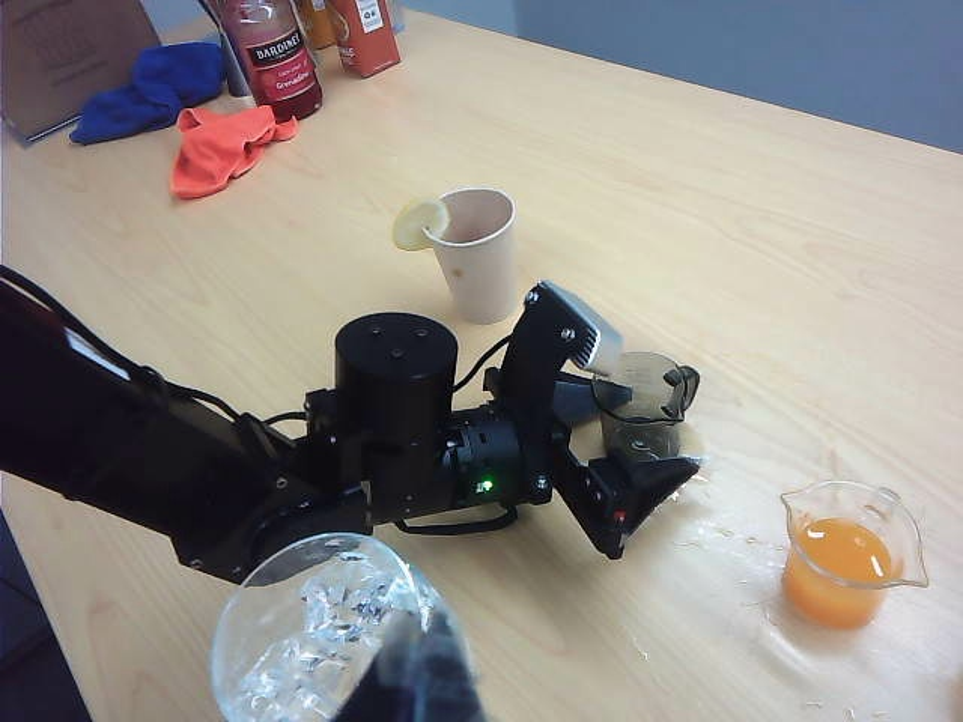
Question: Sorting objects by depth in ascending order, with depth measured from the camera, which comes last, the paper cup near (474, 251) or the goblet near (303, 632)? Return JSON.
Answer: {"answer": "the paper cup"}

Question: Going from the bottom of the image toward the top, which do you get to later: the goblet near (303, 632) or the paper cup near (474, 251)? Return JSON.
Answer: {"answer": "the paper cup"}

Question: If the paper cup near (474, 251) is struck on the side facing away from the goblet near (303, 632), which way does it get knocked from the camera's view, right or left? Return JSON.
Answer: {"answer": "left"}

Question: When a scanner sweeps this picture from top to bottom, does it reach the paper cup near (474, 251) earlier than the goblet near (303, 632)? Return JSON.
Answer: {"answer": "yes"}

